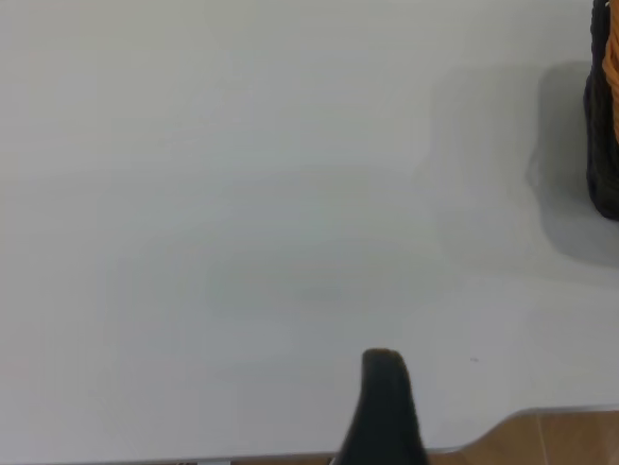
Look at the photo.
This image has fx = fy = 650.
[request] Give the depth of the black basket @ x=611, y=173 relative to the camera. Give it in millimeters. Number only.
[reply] 477
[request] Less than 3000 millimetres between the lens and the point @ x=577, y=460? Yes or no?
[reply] Yes
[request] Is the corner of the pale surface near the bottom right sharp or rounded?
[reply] Rounded
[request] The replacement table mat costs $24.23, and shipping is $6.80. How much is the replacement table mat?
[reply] $24.23
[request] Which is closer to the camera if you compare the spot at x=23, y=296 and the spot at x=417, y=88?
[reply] spot at x=23, y=296
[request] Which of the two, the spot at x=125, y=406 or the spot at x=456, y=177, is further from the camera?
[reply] spot at x=456, y=177
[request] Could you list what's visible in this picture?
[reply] A pale tabletop, a black-and-orange object, a dark gripper finger, a brown surface
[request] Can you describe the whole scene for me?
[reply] A mostly bare, pale grey-white surface fills nearly all of the view, with soft shadows on its right side. Part of a black and orange object shows at the right edge, and a blurry dark finger pokes up from the bottom. A strip of brown is visible beyond the surface's lower edge.
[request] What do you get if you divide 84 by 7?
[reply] Dividing 84 by 7 gives 12.
